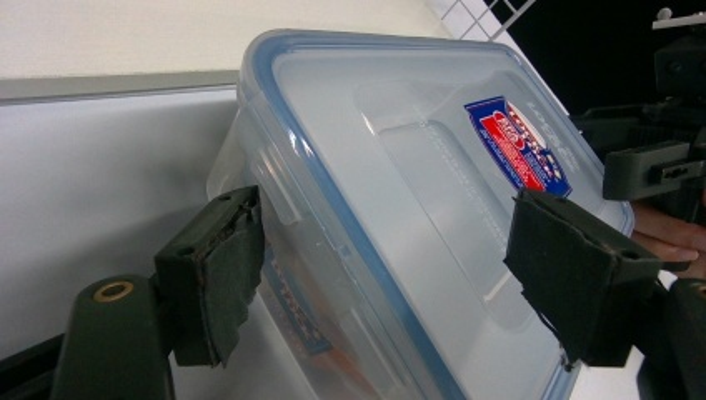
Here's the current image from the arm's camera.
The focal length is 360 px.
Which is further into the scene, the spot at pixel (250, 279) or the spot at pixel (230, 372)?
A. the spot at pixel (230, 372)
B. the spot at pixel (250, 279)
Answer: A
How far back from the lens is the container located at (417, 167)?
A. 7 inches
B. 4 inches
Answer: B
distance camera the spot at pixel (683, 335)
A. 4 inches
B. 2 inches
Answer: B
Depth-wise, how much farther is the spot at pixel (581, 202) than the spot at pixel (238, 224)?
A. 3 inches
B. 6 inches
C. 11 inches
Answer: A
